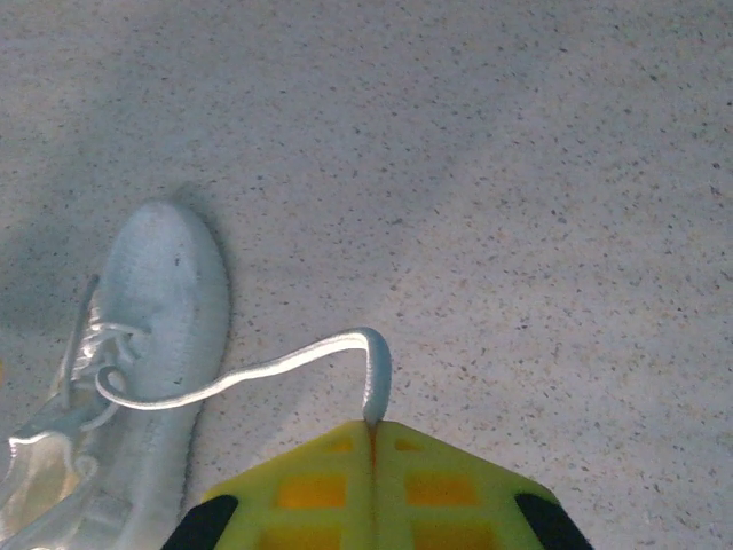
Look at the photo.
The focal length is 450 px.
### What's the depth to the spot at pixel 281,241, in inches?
12.3 inches

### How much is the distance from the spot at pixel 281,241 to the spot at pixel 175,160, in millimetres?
116 millimetres

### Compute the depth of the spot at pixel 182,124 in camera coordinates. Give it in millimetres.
353 millimetres

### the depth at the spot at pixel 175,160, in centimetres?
34.8 centimetres

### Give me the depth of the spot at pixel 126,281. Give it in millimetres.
304 millimetres

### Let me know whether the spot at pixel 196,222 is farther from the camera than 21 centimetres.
Yep

